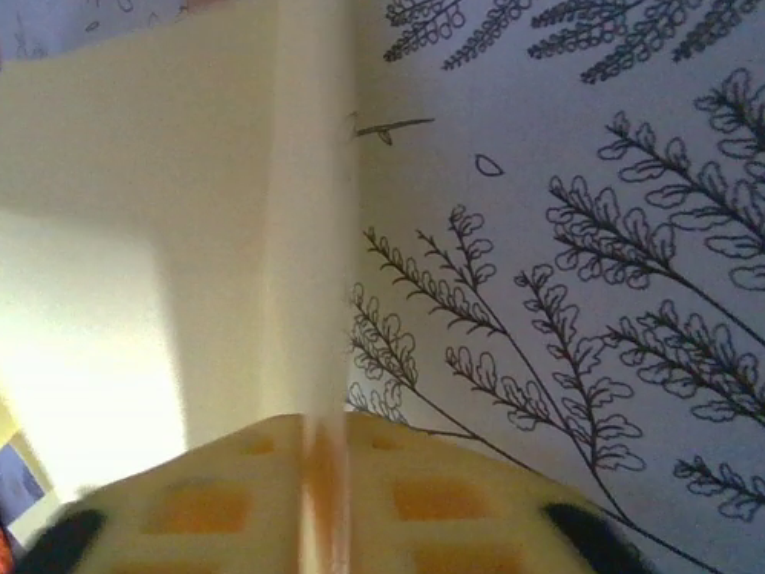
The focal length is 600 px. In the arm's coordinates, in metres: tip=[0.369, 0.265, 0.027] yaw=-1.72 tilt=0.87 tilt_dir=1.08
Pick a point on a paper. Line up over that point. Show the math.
Paper: at (126, 230)
Spot straight below the gripper: (376, 414)
Offset right in the picture ≈ -0.052 m
Offset up in the picture ≈ 0.028 m
Picture right, in the arm's axes = (cos(yaw), sin(yaw)) = (cos(-1.72), sin(-1.72)) = (-0.149, -0.989)
Picture up, in the arm's axes = (-sin(yaw), cos(yaw)) = (0.989, -0.149)
Move = offset right · picture right + offset up · picture up = -0.052 · (-0.149, -0.989) + 0.028 · (0.989, -0.149) = (0.035, 0.047) m
Goal = tip + move = (0.369, 0.265) + (0.035, 0.047) = (0.404, 0.312) m
Length of the move = √(0.035² + 0.047²) = 0.059 m
Already lined up (within 0.02 m)? 0.059 ≥ 0.02, so no
